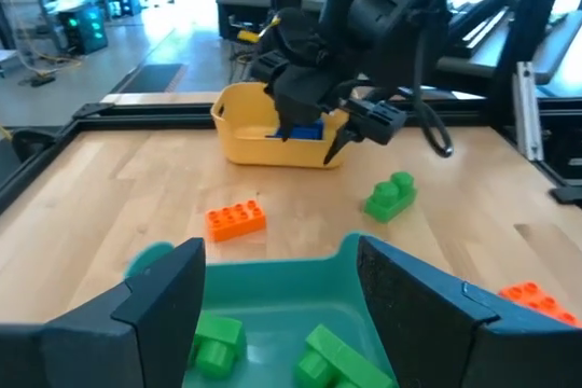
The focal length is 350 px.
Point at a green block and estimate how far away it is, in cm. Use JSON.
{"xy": [392, 197], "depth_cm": 39.8}
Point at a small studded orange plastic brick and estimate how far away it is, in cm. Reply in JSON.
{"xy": [232, 221], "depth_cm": 39.0}
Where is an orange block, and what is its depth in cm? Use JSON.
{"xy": [524, 294], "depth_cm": 29.6}
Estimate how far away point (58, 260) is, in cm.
38.1
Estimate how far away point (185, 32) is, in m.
4.746
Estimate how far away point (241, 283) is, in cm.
31.0
